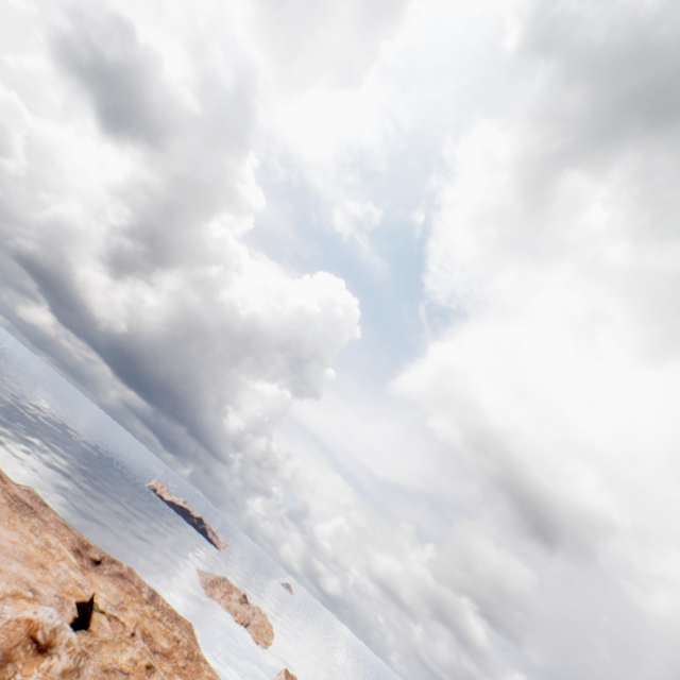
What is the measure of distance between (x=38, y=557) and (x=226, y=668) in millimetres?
57230

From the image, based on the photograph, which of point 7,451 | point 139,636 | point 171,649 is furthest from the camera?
point 7,451

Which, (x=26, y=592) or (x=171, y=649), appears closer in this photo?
(x=26, y=592)

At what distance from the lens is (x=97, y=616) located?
29.8 metres

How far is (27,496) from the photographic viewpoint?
108 feet

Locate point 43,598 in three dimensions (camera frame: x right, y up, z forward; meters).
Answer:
(-19.86, -17.30, 22.73)

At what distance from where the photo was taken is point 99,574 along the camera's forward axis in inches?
1442

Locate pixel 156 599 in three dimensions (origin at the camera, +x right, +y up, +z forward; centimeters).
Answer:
(-2278, -3228, 4225)

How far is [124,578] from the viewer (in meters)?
39.5

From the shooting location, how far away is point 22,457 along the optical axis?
7362 centimetres

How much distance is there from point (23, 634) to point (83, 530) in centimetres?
6188

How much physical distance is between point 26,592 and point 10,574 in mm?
1569

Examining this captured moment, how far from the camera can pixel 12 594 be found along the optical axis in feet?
66.9

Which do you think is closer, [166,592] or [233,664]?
[233,664]

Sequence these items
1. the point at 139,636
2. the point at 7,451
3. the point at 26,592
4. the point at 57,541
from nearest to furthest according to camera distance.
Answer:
the point at 26,592 < the point at 57,541 < the point at 139,636 < the point at 7,451

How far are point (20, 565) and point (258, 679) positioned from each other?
70.7 meters

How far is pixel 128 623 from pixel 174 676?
704 cm

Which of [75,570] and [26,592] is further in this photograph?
[75,570]

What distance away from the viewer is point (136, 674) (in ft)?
70.8

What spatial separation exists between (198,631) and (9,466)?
4817 centimetres

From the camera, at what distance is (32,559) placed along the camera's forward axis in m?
25.0

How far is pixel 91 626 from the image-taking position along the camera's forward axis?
1095 inches

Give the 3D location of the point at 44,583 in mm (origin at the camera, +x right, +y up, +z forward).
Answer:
(-20888, -17212, 24000)
